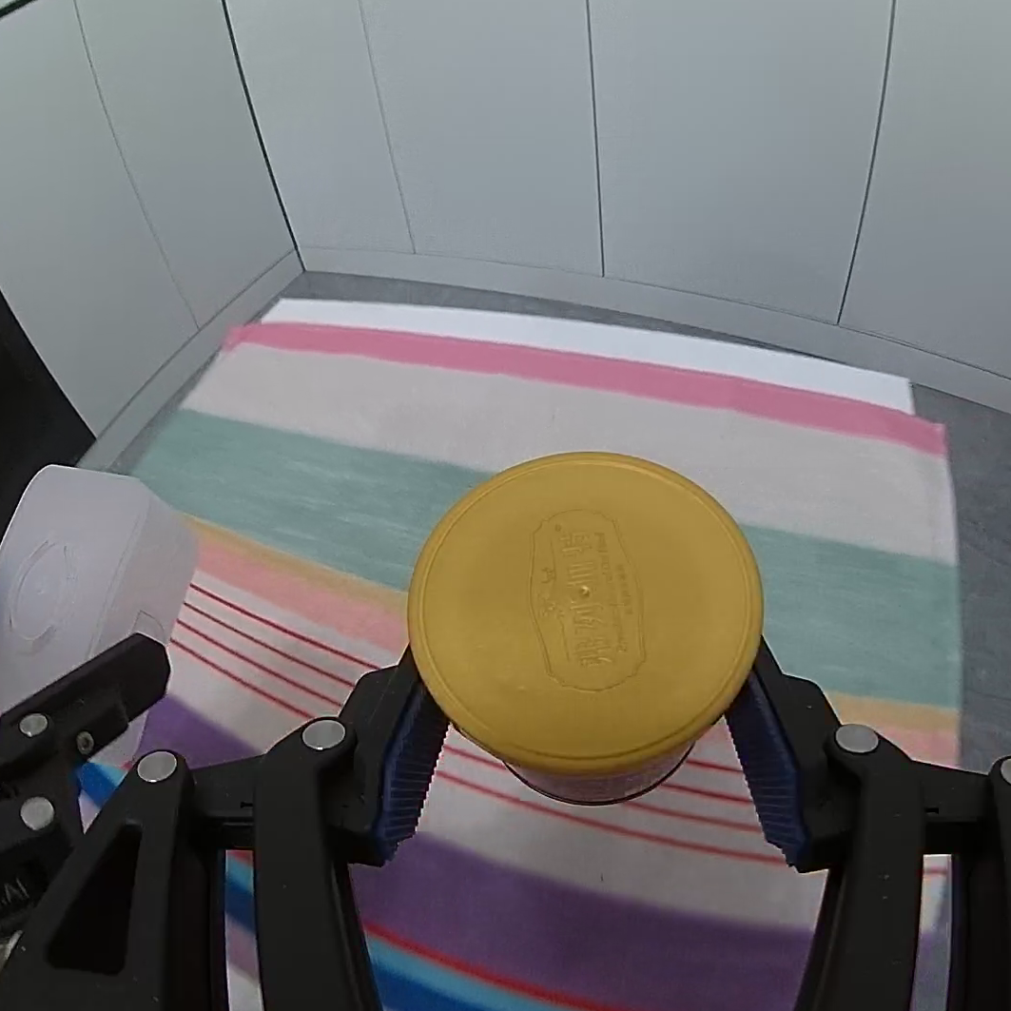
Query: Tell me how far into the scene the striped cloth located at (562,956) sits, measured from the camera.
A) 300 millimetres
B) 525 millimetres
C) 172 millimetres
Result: C) 172 millimetres
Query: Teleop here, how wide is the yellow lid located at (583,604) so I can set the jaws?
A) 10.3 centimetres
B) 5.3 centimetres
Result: B) 5.3 centimetres
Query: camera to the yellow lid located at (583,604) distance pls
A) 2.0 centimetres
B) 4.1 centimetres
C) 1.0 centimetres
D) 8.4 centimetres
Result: D) 8.4 centimetres
